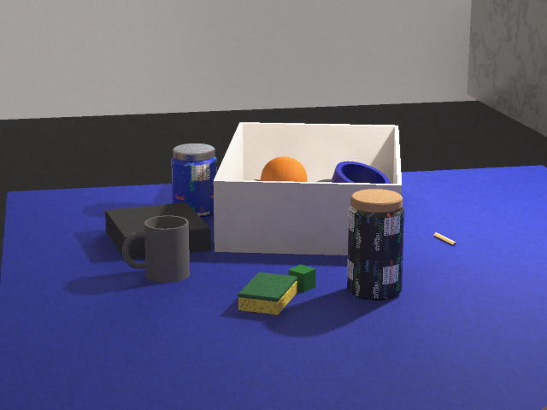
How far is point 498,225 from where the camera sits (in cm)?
217.7

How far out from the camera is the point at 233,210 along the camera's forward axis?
2.025 meters

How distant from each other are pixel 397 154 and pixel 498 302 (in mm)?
423

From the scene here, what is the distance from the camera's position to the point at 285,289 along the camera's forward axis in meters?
1.814

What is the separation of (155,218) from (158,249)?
6.5 centimetres

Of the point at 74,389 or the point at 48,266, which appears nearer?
the point at 74,389

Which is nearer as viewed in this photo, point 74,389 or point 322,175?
point 74,389

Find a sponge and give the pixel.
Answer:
(267, 293)

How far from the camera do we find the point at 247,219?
202.8cm

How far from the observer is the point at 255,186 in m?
2.010

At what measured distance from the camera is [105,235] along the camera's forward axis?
6.984 feet

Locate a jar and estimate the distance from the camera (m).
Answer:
(375, 244), 1.811 m

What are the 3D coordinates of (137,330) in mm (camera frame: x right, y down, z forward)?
(-188, 174, 1736)

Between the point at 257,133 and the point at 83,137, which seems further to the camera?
the point at 83,137

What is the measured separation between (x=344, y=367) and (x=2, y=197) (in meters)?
3.822

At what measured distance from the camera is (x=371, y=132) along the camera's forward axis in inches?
93.42

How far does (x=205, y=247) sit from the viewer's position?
6.723 feet

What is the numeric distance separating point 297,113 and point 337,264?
4.752m

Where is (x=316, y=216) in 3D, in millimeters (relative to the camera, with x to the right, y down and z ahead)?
(69, 18, 2017)
